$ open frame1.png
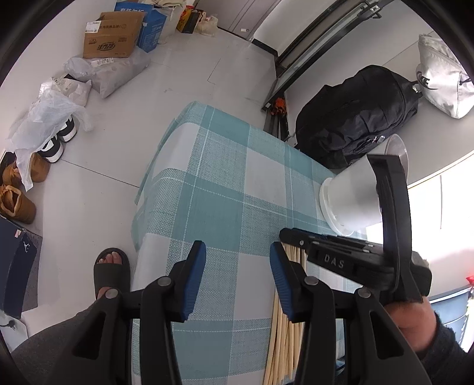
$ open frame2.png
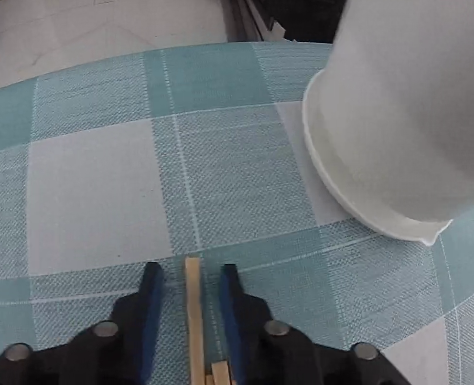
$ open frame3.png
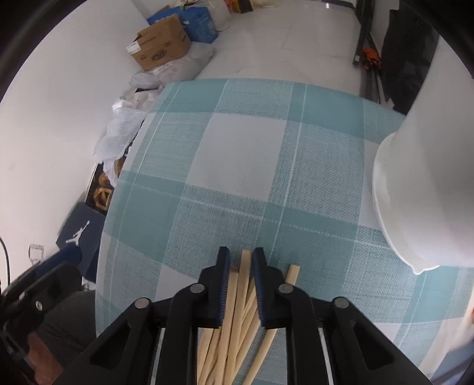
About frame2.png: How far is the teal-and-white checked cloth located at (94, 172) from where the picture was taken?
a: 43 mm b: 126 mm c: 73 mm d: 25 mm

b

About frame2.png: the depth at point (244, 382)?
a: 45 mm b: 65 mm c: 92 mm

b

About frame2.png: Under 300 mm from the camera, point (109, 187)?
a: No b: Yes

b

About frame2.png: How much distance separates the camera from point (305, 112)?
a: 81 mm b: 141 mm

b

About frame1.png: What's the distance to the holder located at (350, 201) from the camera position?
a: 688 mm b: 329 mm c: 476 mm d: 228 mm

d

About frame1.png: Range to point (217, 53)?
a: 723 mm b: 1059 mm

b

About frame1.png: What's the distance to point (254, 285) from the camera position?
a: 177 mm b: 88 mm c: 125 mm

a

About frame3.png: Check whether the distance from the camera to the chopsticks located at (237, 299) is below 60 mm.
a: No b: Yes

a

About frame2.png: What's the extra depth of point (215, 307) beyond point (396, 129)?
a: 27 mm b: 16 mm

a

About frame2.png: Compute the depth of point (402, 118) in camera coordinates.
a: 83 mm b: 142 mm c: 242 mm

a

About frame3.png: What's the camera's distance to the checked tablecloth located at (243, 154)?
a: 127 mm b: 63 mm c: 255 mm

a

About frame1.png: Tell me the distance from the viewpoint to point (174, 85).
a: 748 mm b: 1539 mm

a

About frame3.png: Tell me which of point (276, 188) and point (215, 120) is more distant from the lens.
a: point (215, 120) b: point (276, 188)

a

